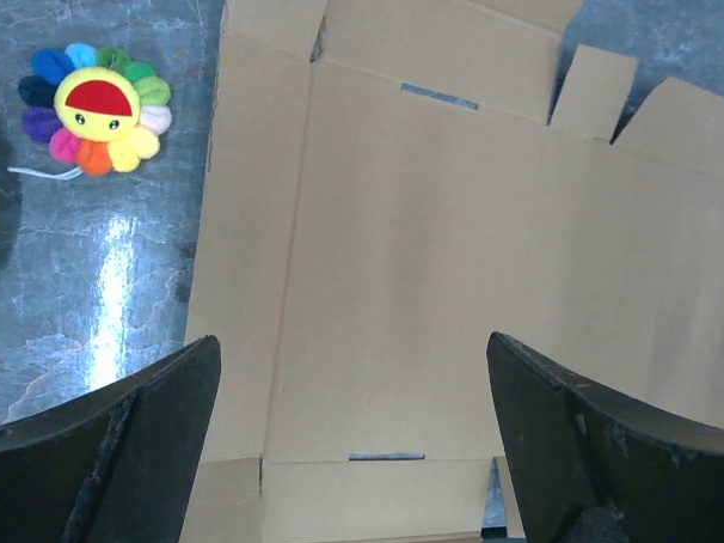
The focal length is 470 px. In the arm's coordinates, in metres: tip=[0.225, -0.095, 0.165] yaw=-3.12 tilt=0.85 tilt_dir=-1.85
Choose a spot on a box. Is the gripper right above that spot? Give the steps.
Box: at (405, 206)
Where the gripper would land: (276, 299)
Offset right in the image ~ 0.088 m
Offset up in the image ~ 0.061 m
Image right, in the arm's axes = (cos(yaw), sin(yaw)) = (cos(-3.12), sin(-3.12)) = (-1.000, -0.022)
Image up, in the arm's axes = (-sin(yaw), cos(yaw)) = (0.022, -1.000)
Move = offset right * image right + offset up * image up = 0.088 * (-1.000, -0.022) + 0.061 * (0.022, -1.000) = (-0.087, -0.063) m
Goal = tip + move = (0.225, -0.095) + (-0.087, -0.063) = (0.138, -0.158) m
Distance to move = sqrt((-0.087)**2 + (-0.063)**2) = 0.107 m
Lined up (within 0.02 m)? 0.107 >= 0.02, so no
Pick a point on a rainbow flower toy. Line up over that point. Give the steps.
Rainbow flower toy: at (100, 113)
Where the gripper would land: (276, 299)
Offset right in the image ~ -0.093 m
Offset up in the image ~ 0.102 m
Image right, in the arm's axes = (cos(yaw), sin(yaw)) = (cos(-3.12), sin(-3.12)) = (-1.000, -0.022)
Image up, in the arm's axes = (-sin(yaw), cos(yaw)) = (0.022, -1.000)
Move = offset right * image right + offset up * image up = -0.093 * (-1.000, -0.022) + 0.102 * (0.022, -1.000) = (0.095, -0.100) m
Goal = tip + move = (0.225, -0.095) + (0.095, -0.100) = (0.320, -0.195) m
Distance to move = sqrt(0.095**2 + (-0.100)**2) = 0.138 m
Lined up before moving (within 0.02 m)? 0.138 >= 0.02, so no
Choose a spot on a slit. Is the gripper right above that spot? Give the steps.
Slit: at (411, 89)
Where the gripper would land: (276, 299)
Offset right in the image ~ 0.091 m
Offset up in the image ~ 0.139 m
Image right, in the arm's axes = (cos(yaw), sin(yaw)) = (cos(-3.12), sin(-3.12)) = (-1.000, -0.022)
Image up, in the arm's axes = (-sin(yaw), cos(yaw)) = (0.022, -1.000)
Move = offset right * image right + offset up * image up = 0.091 * (-1.000, -0.022) + 0.139 * (0.022, -1.000) = (-0.088, -0.141) m
Goal = tip + move = (0.225, -0.095) + (-0.088, -0.141) = (0.137, -0.236) m
Distance to move = sqrt((-0.088)**2 + (-0.141)**2) = 0.166 m
Lined up (within 0.02 m)? 0.166 >= 0.02, so no
